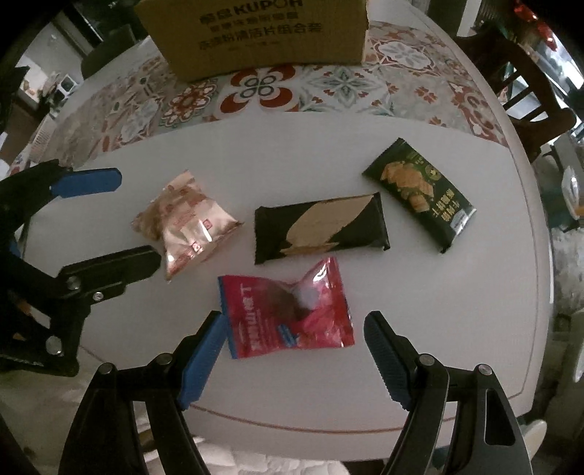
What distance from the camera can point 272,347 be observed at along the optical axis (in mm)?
129

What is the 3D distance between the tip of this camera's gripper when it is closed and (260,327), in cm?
2.5

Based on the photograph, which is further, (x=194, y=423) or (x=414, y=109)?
(x=414, y=109)

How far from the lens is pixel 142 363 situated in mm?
150

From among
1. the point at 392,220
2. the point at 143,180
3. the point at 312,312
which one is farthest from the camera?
the point at 143,180

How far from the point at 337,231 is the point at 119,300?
0.21 meters

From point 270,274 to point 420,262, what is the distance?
0.10 m

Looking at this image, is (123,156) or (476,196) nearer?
(476,196)

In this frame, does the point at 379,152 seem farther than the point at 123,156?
No

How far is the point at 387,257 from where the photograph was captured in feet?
0.47

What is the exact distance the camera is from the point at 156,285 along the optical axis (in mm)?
161

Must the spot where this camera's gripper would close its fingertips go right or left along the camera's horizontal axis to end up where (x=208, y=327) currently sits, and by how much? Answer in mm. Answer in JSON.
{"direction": "left", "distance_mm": 41}

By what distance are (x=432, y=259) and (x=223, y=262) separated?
0.495ft

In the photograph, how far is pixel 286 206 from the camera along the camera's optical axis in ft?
0.49

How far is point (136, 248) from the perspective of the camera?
8.7cm

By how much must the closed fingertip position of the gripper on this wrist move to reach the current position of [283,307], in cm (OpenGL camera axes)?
(-0.8, 0.4, 0.0)

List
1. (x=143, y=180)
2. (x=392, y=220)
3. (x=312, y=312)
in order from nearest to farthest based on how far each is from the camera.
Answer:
(x=312, y=312), (x=392, y=220), (x=143, y=180)

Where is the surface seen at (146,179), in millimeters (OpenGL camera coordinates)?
(-154, 74, -186)

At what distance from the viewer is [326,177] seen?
161mm

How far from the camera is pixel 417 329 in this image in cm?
13.2

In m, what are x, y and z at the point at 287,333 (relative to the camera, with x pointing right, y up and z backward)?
(-0.005, -0.048, -0.127)

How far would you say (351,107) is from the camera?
17.2cm

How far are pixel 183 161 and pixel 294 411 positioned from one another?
0.23 m

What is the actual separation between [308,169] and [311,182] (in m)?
0.01

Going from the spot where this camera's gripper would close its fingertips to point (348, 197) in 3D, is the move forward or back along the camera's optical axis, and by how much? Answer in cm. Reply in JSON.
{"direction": "forward", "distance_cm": 2.7}

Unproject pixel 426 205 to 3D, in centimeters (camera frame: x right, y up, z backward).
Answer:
(9.1, 3.2, -13.5)

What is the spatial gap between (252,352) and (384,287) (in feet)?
0.32
